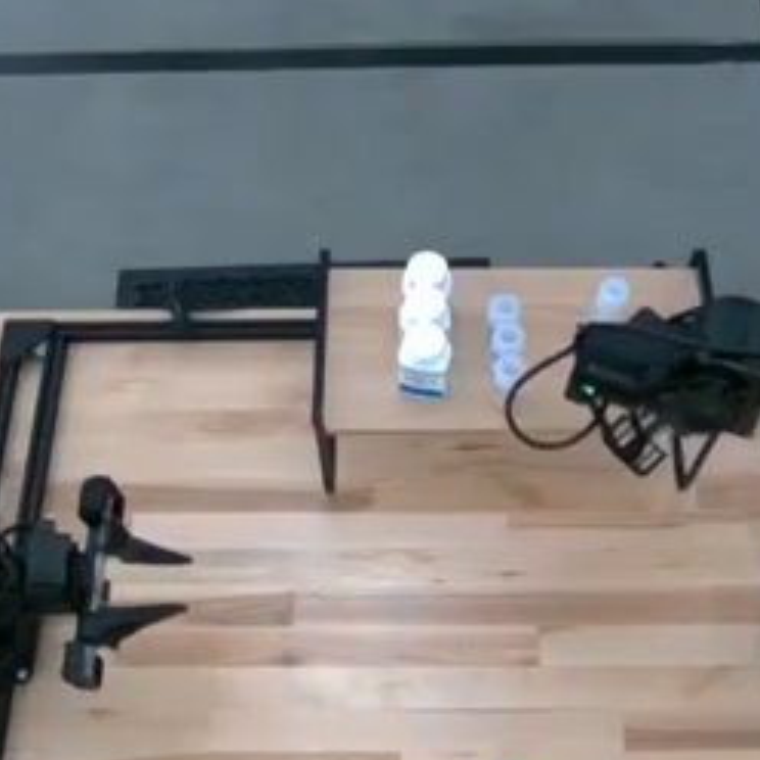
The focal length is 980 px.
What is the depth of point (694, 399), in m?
0.72
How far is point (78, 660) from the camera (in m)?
0.81
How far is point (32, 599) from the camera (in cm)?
83.4
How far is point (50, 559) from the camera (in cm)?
79.8
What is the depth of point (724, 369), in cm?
69.8
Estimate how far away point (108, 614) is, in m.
0.84
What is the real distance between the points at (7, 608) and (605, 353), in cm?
55.4
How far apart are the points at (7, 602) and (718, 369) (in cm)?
61.8
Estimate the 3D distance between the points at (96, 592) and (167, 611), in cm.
6.7
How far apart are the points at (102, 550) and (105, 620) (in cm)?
7.1
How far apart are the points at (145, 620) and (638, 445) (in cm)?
46.9
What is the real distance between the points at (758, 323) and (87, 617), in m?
0.59
